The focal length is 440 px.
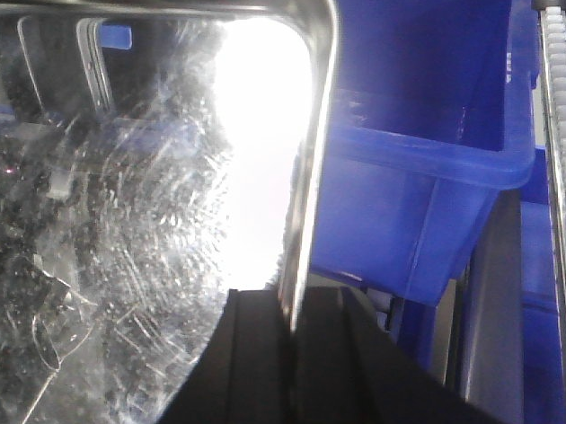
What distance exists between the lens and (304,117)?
0.174 m

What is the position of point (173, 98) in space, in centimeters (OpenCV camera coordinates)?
(-5.0, -5.2, 20.1)

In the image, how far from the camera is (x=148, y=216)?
19.5 cm

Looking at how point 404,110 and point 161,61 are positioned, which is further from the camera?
point 404,110

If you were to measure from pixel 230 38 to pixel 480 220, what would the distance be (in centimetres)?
19.9

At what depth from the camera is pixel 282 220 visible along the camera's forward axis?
0.533 ft

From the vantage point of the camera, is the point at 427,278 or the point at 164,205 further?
the point at 427,278

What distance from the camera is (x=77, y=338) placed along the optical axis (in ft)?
0.643

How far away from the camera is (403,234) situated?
33.5 centimetres

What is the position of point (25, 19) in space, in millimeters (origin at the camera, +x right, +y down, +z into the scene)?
(-129, -96, 221)

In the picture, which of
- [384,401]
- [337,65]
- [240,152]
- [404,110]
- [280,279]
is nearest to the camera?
[384,401]

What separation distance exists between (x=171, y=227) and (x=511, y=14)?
0.328 meters

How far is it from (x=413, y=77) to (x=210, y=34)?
1.577 ft

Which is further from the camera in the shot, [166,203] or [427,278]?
[427,278]

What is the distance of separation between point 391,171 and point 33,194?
0.651 feet

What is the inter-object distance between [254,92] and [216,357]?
130 millimetres

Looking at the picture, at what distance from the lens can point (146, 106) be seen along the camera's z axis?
20.3 centimetres

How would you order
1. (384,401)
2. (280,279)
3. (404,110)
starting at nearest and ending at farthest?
(384,401) → (280,279) → (404,110)

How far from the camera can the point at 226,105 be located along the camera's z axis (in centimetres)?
19.8

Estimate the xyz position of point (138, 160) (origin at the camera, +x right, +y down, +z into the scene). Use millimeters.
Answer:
(-65, -24, 202)

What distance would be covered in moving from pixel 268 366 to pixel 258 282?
8.0 cm

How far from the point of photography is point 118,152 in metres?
0.207

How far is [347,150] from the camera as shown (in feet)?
0.886
